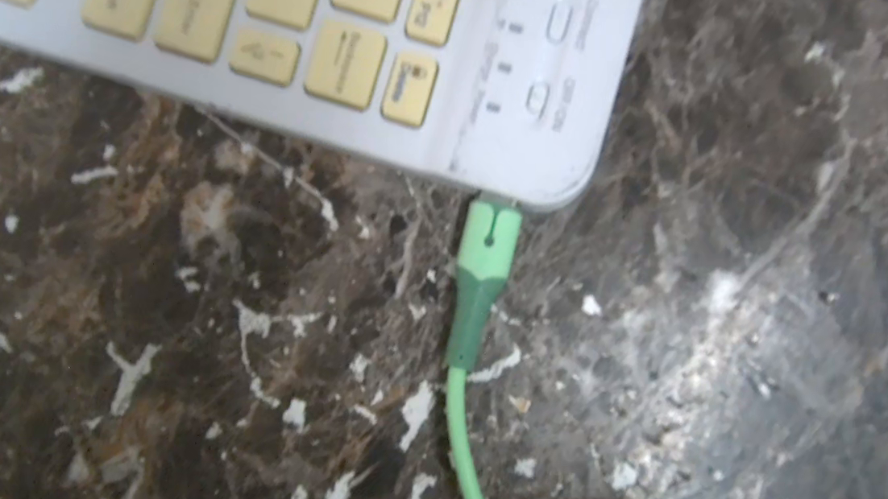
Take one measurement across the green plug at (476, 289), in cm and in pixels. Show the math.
Physical size ≈ 3.1 cm
Opposite edges: (457, 368), (498, 205)
Size in pixels = √((498 - 457)² + (368 - 205)²) = 168 px
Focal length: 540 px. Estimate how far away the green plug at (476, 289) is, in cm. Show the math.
Distance from the camera = focal length × physical size / size in pixels = 540 × 3.1 / 168 = 10.0 cm
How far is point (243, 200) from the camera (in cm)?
11.7
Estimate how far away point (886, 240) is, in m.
0.111
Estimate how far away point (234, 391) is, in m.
0.115
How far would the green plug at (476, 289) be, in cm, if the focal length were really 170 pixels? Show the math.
Distance from the camera = focal length × physical size / size in pixels = 170 × 3.1 / 168 = 3.1 cm
